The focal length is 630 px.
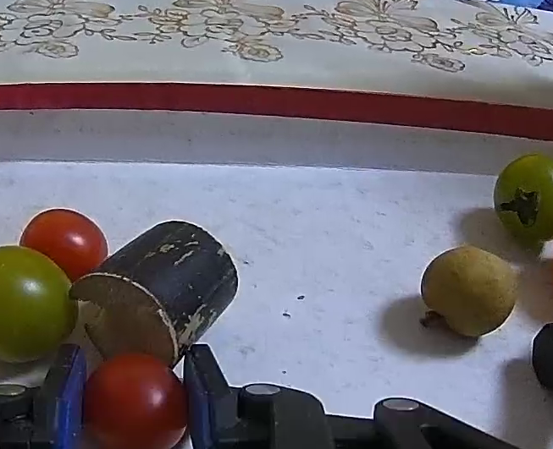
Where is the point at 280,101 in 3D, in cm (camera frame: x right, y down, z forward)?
(0.3, -5.1, 25.9)

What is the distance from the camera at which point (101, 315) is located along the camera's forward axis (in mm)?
163

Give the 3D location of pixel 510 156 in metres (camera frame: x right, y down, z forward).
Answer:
(0.110, -0.030, 0.282)

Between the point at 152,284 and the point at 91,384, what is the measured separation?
0.030m

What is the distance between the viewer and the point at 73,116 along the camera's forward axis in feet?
0.812

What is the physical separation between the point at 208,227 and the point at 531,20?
42.1cm

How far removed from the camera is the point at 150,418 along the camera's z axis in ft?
0.460

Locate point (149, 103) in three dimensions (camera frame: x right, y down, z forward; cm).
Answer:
(-5.1, -4.9, 25.1)

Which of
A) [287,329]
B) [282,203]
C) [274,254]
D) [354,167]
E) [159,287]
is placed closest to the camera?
[159,287]

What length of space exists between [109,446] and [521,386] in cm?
12.8

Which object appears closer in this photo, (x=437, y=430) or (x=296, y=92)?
(x=437, y=430)

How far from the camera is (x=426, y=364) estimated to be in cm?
19.3

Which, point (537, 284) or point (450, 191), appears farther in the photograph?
point (450, 191)

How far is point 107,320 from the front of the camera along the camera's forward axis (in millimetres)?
162

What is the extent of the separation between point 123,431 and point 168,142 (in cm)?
14.5

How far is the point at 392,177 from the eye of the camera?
0.273 m

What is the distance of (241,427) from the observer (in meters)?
0.104

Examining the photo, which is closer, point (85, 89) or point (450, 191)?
point (85, 89)

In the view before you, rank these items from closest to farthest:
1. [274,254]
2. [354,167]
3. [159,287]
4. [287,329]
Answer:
[159,287], [287,329], [274,254], [354,167]

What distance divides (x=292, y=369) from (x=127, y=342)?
5.2 cm

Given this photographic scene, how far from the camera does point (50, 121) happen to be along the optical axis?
9.71 inches

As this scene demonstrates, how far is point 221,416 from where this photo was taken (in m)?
0.107

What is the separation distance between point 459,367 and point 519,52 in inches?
12.80
